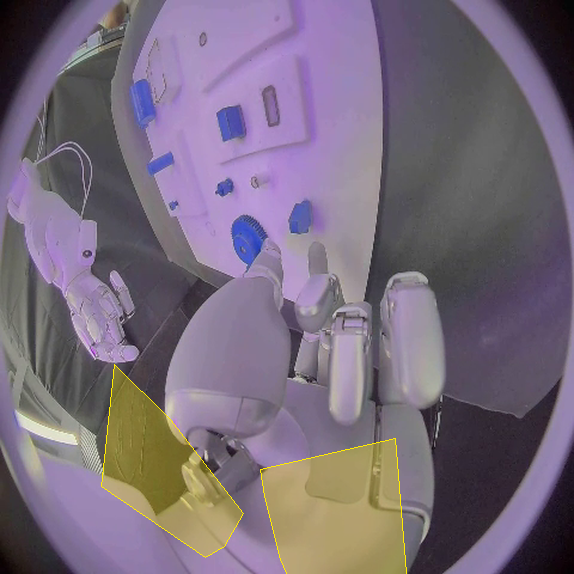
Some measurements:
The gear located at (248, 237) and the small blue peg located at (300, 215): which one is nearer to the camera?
The small blue peg.
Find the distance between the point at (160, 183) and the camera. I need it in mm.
About 233 mm.
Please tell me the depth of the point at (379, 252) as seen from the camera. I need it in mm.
About 128 mm.
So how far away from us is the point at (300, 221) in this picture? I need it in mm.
About 126 mm.
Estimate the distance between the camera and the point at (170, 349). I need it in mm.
About 837 mm.
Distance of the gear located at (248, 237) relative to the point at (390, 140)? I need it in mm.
About 158 mm.
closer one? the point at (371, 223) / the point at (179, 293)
The point at (371, 223).
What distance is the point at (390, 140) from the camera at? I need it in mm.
About 78 mm.
